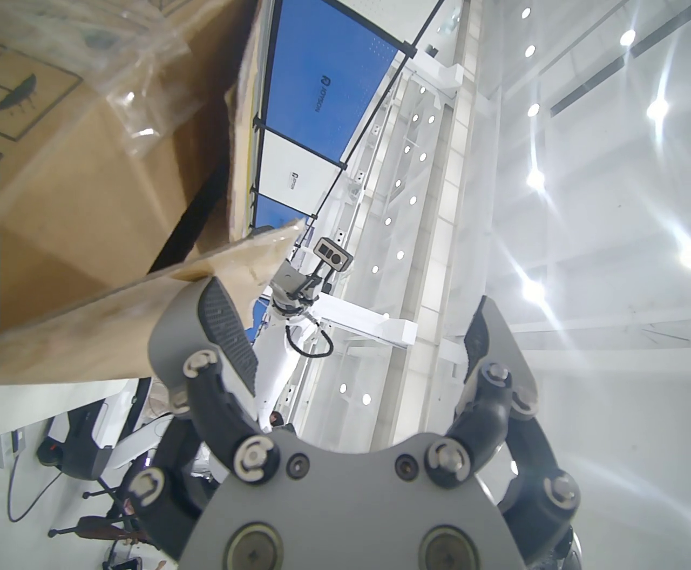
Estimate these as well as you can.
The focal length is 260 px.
Give the depth of the spot at pixel column 530, row 418 relative to the camera. Tell me briefly.
It's roughly 7.0 centimeters from the lens.
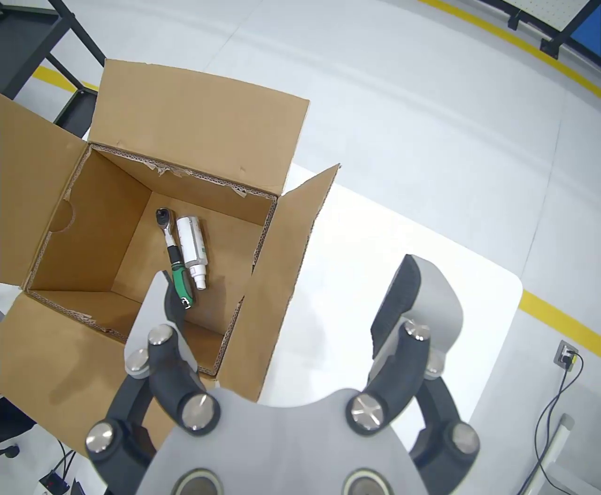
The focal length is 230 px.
Give the depth of the ratchet wrench at column 176, row 263 relative to the camera. Tell me briefly.
It's roughly 41.8 centimeters from the lens.
